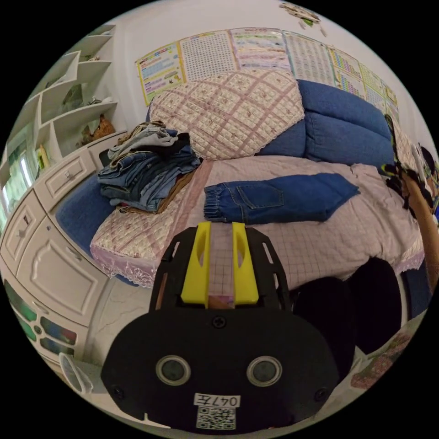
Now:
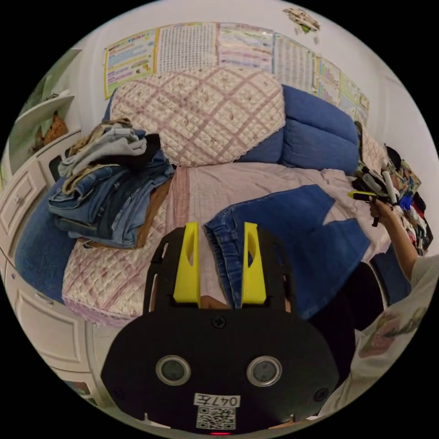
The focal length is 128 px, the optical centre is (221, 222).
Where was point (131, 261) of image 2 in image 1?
[150, 220]
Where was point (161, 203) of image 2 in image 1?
[184, 185]
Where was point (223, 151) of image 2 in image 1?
[244, 145]
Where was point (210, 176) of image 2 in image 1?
[230, 167]
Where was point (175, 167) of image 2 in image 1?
[202, 159]
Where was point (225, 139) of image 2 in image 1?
[244, 134]
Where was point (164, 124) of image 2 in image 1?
[193, 125]
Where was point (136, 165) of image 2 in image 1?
[165, 154]
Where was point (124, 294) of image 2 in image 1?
[135, 240]
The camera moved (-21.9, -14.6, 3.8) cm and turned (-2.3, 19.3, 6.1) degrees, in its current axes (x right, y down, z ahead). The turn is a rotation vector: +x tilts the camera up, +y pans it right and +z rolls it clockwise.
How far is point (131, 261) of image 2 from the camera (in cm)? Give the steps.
In image 1: (150, 220)
Lens distortion: too large to triangulate
Depth by eye ≈ 45.2 cm
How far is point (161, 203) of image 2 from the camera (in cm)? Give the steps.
In image 1: (184, 185)
Lens distortion: too large to triangulate
Depth by eye ≈ 68.6 cm
